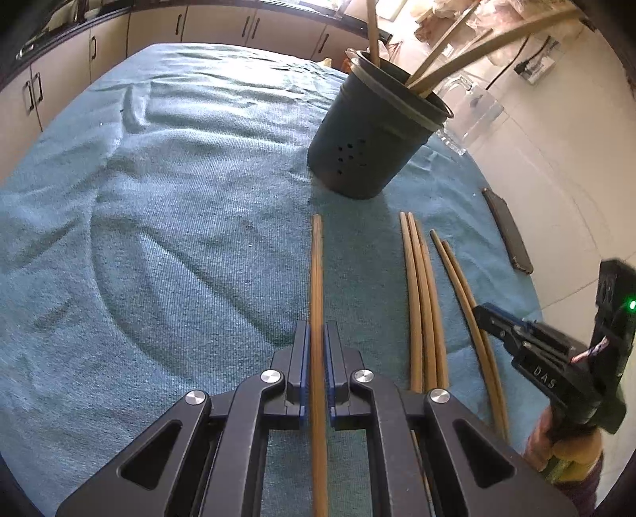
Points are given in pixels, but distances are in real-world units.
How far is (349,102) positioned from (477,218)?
0.847 ft

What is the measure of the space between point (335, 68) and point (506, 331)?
4.652ft

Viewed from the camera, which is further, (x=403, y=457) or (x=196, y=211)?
(x=196, y=211)

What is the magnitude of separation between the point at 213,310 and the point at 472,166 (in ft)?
1.693

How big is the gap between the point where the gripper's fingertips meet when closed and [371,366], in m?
0.041

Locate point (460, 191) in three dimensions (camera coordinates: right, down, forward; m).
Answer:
(0.206, -0.105, 0.296)

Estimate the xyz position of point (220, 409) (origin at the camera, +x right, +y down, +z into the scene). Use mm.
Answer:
(-30, 44, 61)

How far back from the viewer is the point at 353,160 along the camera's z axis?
0.160m

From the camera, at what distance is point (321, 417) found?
101 millimetres

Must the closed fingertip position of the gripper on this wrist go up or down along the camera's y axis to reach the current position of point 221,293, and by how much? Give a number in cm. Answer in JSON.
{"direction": "up", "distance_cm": 2.0}

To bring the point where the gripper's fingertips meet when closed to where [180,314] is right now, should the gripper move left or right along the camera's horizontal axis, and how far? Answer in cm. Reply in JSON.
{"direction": "left", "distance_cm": 6.7}

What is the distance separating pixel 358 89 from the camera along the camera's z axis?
12.1 cm

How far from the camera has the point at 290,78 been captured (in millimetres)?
272

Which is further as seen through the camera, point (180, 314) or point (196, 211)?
point (196, 211)

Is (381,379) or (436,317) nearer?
(381,379)

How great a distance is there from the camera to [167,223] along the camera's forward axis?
0.404 feet

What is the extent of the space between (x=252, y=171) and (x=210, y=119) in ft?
0.261

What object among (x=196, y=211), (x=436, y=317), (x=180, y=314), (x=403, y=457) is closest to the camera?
(x=403, y=457)

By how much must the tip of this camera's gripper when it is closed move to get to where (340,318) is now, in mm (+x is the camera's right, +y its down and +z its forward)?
(14, -4, 10)

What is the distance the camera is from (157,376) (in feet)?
0.290

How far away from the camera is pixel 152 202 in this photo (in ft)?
0.406

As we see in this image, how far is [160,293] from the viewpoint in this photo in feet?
0.347

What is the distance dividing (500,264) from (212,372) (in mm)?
341

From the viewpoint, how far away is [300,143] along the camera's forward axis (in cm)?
20.1

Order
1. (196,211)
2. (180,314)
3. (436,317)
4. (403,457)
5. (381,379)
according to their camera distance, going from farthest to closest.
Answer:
(436,317), (196,211), (180,314), (381,379), (403,457)

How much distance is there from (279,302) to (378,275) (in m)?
0.074

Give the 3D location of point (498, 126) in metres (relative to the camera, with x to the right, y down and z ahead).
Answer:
(0.481, -0.366, 0.432)
